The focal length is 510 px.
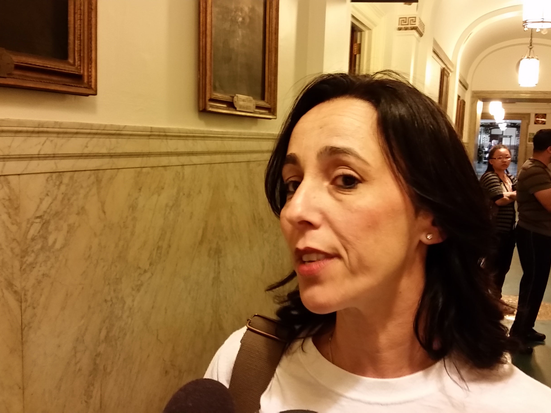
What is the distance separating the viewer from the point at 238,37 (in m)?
2.65

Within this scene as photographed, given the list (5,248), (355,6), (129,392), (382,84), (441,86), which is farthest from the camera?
(441,86)

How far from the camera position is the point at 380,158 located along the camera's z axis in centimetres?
101

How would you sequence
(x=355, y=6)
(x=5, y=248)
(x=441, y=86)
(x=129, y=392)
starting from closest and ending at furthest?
(x=5, y=248) < (x=129, y=392) < (x=355, y=6) < (x=441, y=86)

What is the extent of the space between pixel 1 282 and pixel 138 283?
0.63 meters

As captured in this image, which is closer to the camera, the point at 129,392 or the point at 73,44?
the point at 73,44

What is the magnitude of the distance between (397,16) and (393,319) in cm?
485

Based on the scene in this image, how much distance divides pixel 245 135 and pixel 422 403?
2016 millimetres

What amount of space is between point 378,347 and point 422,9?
18.1 feet

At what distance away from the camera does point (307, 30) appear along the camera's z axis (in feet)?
11.2

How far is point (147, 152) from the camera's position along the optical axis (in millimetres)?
2052

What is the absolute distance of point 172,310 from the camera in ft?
7.47

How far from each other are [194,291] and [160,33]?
117 cm

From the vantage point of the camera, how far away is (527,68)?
10.5 m

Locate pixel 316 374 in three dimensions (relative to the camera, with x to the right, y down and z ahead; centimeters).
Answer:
(9, 37, 113)

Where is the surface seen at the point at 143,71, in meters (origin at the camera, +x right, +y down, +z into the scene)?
(-0.53, -0.54, 2.03)

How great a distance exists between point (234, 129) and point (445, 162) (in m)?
1.80

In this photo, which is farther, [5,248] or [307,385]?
[5,248]

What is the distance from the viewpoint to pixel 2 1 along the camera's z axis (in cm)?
138

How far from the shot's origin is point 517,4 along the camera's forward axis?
931 centimetres

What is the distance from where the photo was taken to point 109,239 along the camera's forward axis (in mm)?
1885

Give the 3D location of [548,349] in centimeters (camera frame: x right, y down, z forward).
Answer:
(224, 118, 415)

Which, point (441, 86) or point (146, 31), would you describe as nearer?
point (146, 31)
